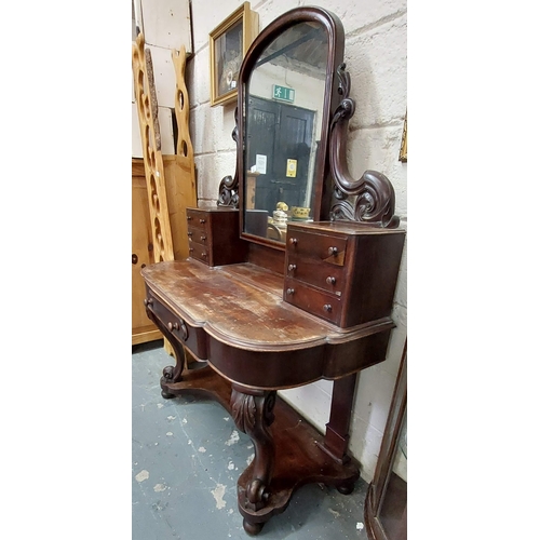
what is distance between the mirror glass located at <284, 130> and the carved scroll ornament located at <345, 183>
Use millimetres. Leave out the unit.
358
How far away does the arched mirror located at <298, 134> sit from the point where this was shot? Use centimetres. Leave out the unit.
119.2
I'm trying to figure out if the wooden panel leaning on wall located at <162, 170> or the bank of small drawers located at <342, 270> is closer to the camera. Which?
bank of small drawers
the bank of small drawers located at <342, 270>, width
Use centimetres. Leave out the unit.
27.6
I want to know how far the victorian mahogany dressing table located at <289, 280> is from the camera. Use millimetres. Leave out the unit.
1048
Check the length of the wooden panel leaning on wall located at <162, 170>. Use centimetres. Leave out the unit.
175.8
